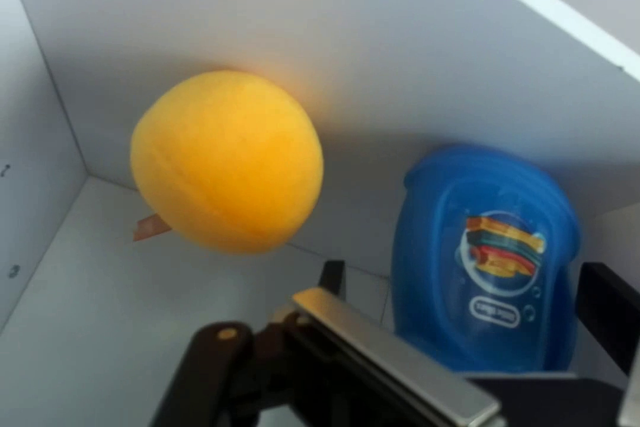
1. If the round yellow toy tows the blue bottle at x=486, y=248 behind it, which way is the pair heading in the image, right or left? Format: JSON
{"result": "left"}
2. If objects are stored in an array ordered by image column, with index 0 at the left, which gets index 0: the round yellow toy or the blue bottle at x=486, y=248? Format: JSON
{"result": "the round yellow toy"}
